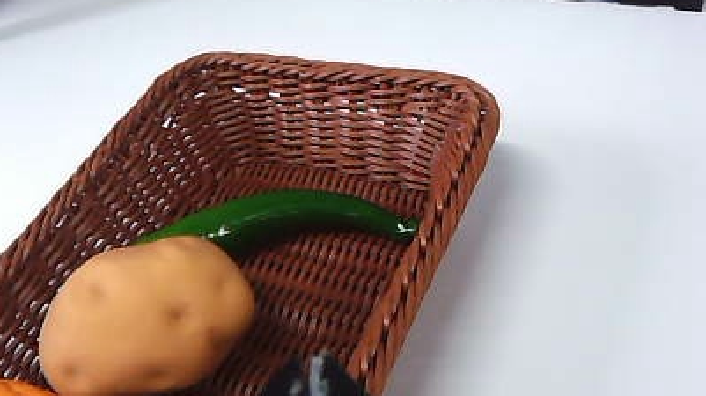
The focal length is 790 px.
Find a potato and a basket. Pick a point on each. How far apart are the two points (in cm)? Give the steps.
Potato: at (147, 319), depth ≈ 31.3 cm
Basket: at (229, 125), depth ≈ 45.6 cm
Difference across the image ≈ 9.6 cm
Depth difference = 45.6 - 31.3 = 14.3 cm
Total distance = √(difference across the image² + depth difference²) = √(9.6² + 14.3²) = 17.2 cm
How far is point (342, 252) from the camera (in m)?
0.396
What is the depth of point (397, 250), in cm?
39.3
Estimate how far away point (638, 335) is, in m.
0.352
